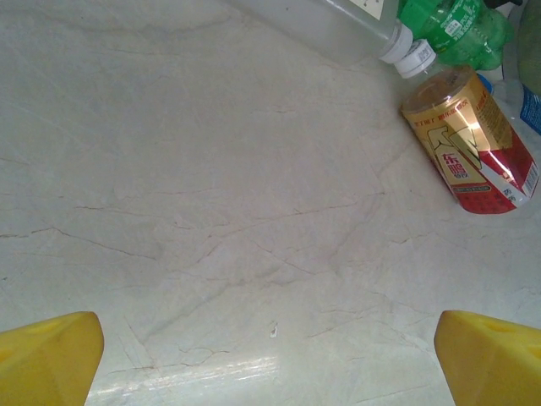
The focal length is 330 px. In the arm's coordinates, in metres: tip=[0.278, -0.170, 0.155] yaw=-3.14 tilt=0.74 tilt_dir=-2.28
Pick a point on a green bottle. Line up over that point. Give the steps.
Green bottle: pixel (468, 33)
Spot straight below the gripper: (157, 276)
Error right in the image ~ 0.249 m
Error up in the image ~ 0.203 m
Image right, in the arm's axes = (cos(yaw), sin(yaw)) = (cos(-3.14), sin(-3.14)) = (-1.000, -0.002)
Image up, in the arm's axes = (-sin(yaw), cos(yaw)) = (0.002, -1.000)
Move = error right * image right + error up * image up = 0.249 * (-1.000, -0.002) + 0.203 * (0.002, -1.000) = (-0.249, -0.203) m
Goal = tip + move = (0.278, -0.170) + (-0.249, -0.203) = (0.029, -0.373) m
Distance to move = sqrt((-0.249)**2 + (-0.203)**2) = 0.321 m
Lined up before moving (within 0.02 m)? 0.321 >= 0.02, so no
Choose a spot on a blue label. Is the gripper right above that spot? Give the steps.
Blue label: pixel (530, 113)
Spot straight below the gripper: (157, 276)
Error right in the image ~ 0.358 m
Error up in the image ~ 0.148 m
Image right, in the arm's axes = (cos(yaw), sin(yaw)) = (cos(-3.14), sin(-3.14)) = (-1.000, -0.002)
Image up, in the arm's axes = (-sin(yaw), cos(yaw)) = (0.002, -1.000)
Move = error right * image right + error up * image up = 0.358 * (-1.000, -0.002) + 0.148 * (0.002, -1.000) = (-0.358, -0.149) m
Goal = tip + move = (0.278, -0.170) + (-0.358, -0.149) = (-0.080, -0.319) m
Distance to move = sqrt((-0.358)**2 + (-0.149)**2) = 0.388 m
Lined up (within 0.02 m)? 0.388 >= 0.02, so no
